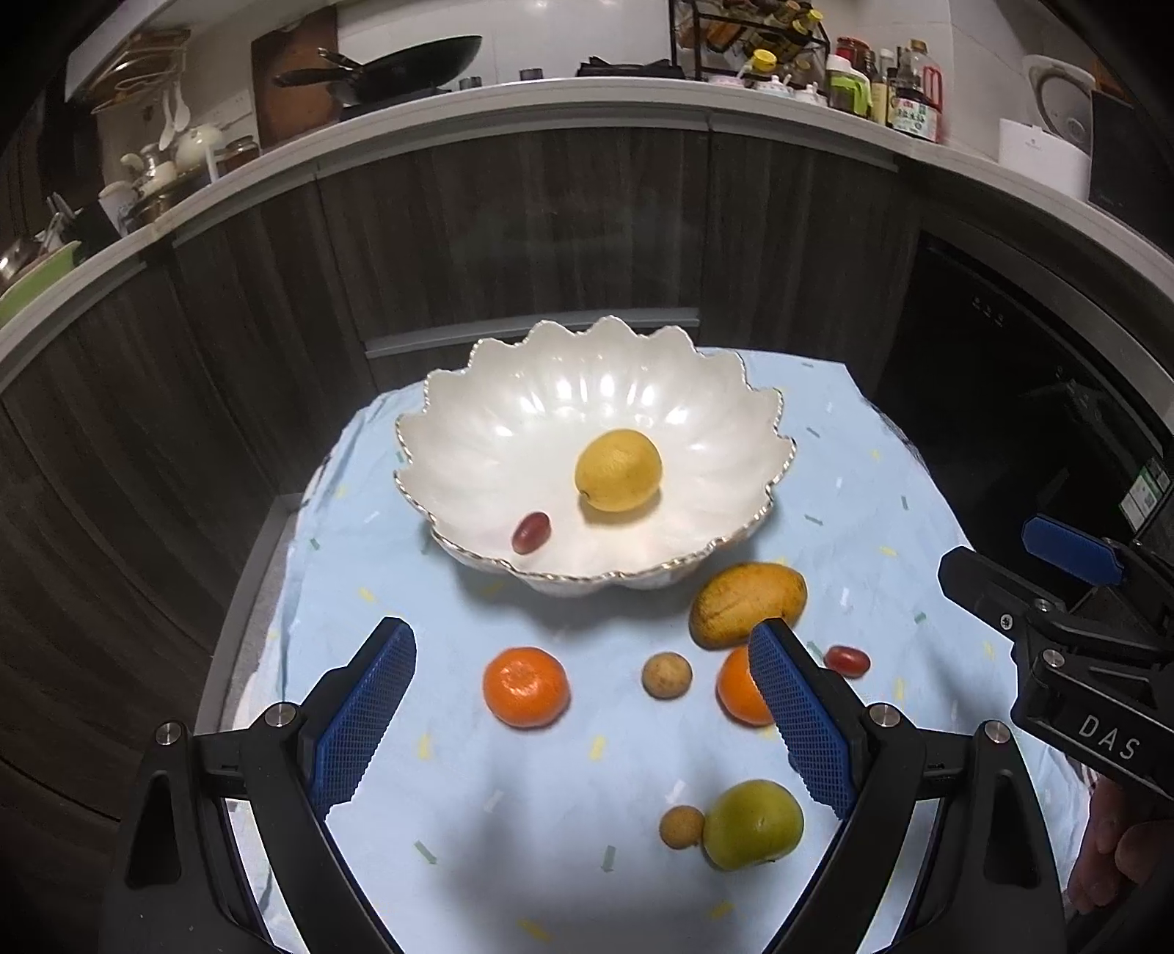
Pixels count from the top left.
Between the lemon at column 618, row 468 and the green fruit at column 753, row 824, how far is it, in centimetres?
~22.2 centimeters
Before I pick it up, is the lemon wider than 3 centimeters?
yes
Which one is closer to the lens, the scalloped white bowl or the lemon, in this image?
the lemon
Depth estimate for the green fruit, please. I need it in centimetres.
~14.9 centimeters
